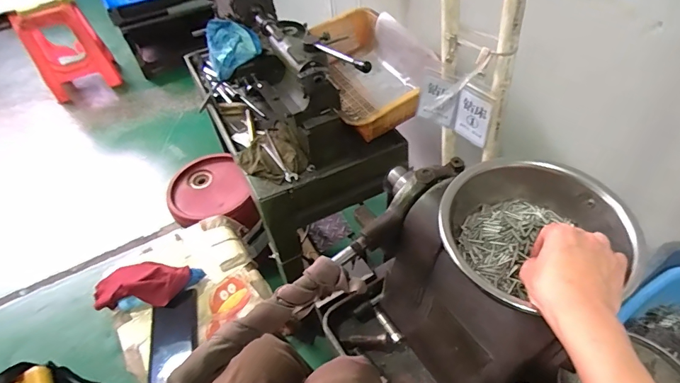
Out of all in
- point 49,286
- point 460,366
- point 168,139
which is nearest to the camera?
point 460,366

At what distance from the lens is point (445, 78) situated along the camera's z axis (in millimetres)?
634

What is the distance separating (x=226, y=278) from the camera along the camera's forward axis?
2.510 ft

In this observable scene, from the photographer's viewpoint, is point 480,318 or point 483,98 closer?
point 480,318

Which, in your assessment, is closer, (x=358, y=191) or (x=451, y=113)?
(x=451, y=113)

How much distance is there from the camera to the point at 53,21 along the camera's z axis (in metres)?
2.163

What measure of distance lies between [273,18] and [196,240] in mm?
536

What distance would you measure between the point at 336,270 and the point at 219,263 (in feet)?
1.257

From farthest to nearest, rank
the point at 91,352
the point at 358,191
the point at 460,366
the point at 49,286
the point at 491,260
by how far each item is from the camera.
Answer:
the point at 49,286 > the point at 91,352 > the point at 358,191 > the point at 460,366 > the point at 491,260

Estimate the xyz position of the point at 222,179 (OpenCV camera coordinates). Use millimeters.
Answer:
(-417, -41, 1463)

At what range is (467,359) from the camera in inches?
20.01

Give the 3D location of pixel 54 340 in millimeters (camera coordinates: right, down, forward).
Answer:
(-1004, 525, 1461)

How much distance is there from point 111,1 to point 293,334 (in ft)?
6.169

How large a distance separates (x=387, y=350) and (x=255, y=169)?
47.8 centimetres

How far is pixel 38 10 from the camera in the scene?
2048mm

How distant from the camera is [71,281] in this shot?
1.660 metres

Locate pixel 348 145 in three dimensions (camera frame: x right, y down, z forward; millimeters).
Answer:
(22, -105, 932)

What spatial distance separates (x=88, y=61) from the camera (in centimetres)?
238.8

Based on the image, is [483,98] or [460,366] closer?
[460,366]

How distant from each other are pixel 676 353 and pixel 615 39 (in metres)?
0.510

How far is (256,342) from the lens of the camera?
1.797 ft

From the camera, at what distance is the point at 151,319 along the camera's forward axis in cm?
72.9

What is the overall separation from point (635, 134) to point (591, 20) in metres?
0.216
